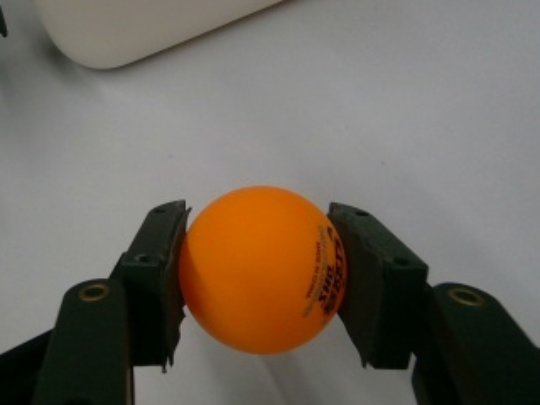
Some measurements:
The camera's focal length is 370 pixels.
**How wide is the orange table tennis ball at [262, 259] where the fingers would close on it?
Options: 3.6 centimetres | 1.9 centimetres**
3.6 centimetres

**How far back from the lens is the orange table tennis ball at [262, 259]?
Options: 25.2 centimetres | 46.6 centimetres | 13.6 centimetres | 7.4 centimetres**
7.4 centimetres

